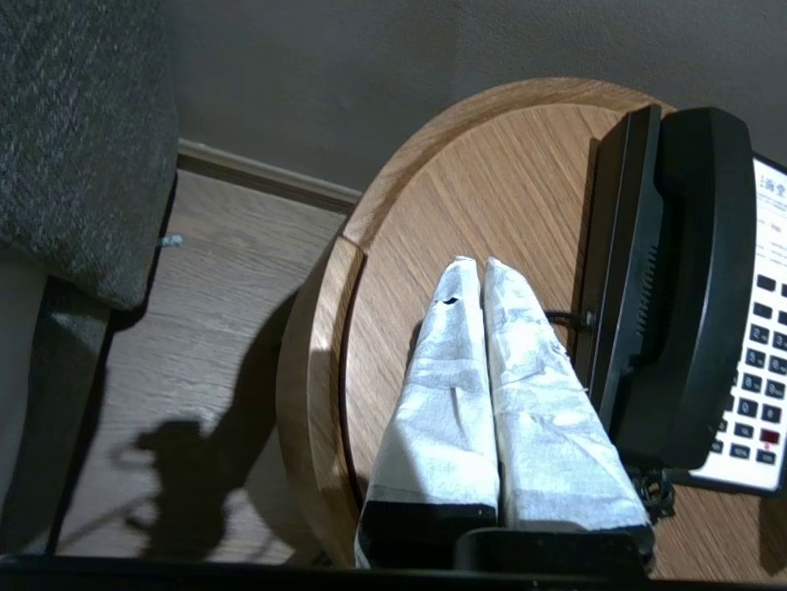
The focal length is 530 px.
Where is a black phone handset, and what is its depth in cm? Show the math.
Position in the image: (666, 288)
Endpoints: (647, 466), (685, 111)
Apparent size = √((685 − 647)² + (466 − 111)²) = 357 px
Physical size ≈ 19.3 cm
Depth = focal length × physical size / apparent size = 530 × 19.3 / 357 = 28.7 cm
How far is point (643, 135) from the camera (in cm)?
30.4
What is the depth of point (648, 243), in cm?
29.1
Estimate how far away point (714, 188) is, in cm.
26.7
